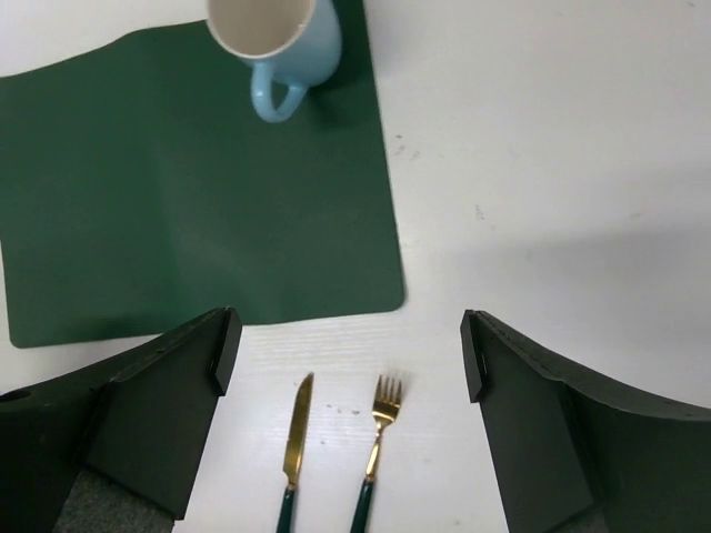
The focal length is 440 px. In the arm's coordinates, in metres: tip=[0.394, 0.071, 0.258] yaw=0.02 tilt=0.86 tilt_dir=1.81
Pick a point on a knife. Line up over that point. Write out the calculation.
Knife: at (296, 439)
Where the gripper would land: (427, 275)
Gap right in the picture ≈ -0.125 m
Gap up in the picture ≈ -0.162 m
Picture right, in the arm's axes = (cos(yaw), sin(yaw)) = (cos(0.02), sin(0.02)) = (1.000, 0.020)
Picture up, in the arm's axes = (-sin(yaw), cos(yaw)) = (-0.020, 1.000)
Move = gap right · picture right + gap up · picture up = -0.125 · (1.000, 0.020) + (-0.162) · (-0.020, 1.000) = (-0.122, -0.165) m
New position = tip + move = (0.394, 0.071) + (-0.122, -0.165) = (0.272, -0.094) m
Length of the move = √((-0.122)² + (-0.165)²) = 0.205 m
Lined up before moving (within 0.02 m)? 0.205 ≥ 0.02, so no
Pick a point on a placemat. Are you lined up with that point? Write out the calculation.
Placemat: at (168, 189)
Where the gripper would land: (427, 275)
Gap right in the picture ≈ -0.256 m
Gap up in the picture ≈ 0.081 m
Picture right, in the arm's axes = (cos(yaw), sin(yaw)) = (cos(0.02), sin(0.02)) = (1.000, 0.020)
Picture up, in the arm's axes = (-sin(yaw), cos(yaw)) = (-0.020, 1.000)
Move = gap right · picture right + gap up · picture up = -0.256 · (1.000, 0.020) + 0.081 · (-0.020, 1.000) = (-0.258, 0.076) m
New position = tip + move = (0.394, 0.071) + (-0.258, 0.076) = (0.136, 0.147) m
Length of the move = √((-0.258)² + 0.076²) = 0.269 m
Lined up (within 0.02 m)? 0.269 ≥ 0.02, so no
